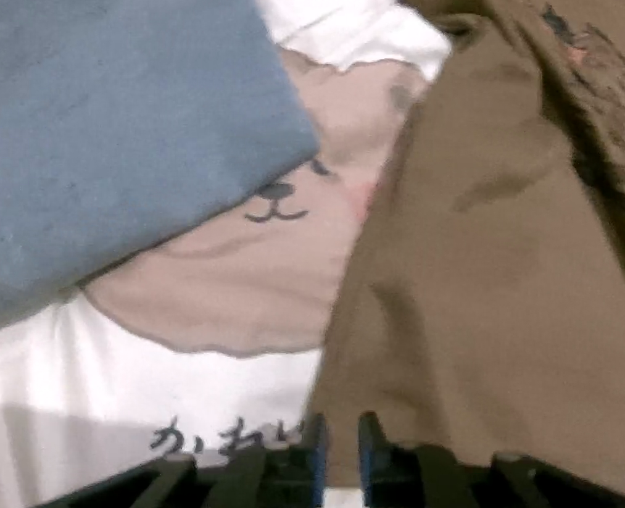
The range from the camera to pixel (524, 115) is 29 centimetres.
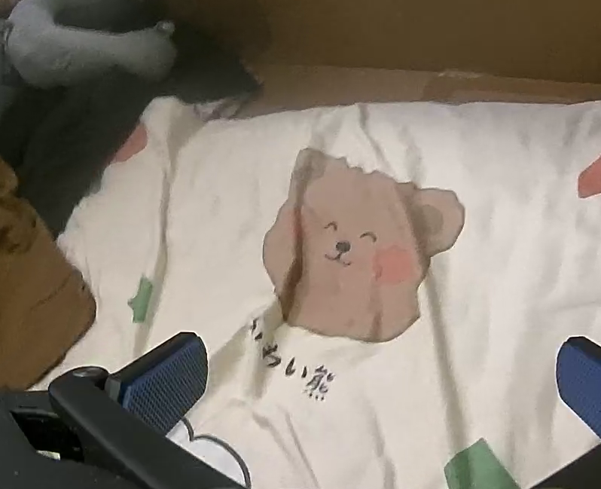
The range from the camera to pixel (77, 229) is 64 centimetres.
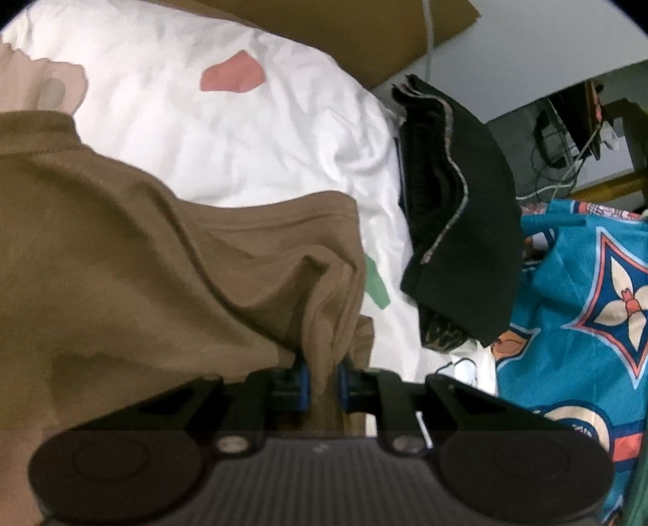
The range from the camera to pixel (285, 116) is 24 centimetres.
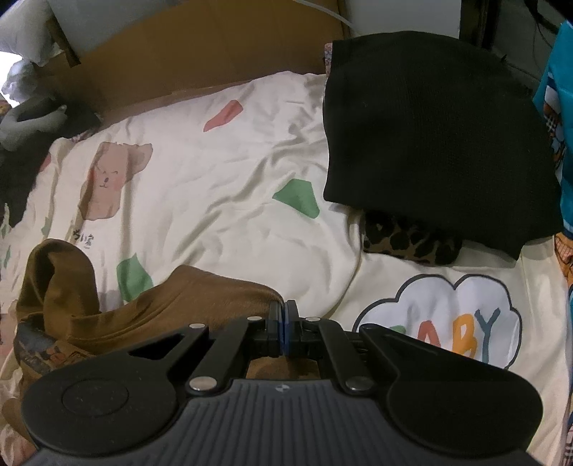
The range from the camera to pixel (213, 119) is 40 centimetres.
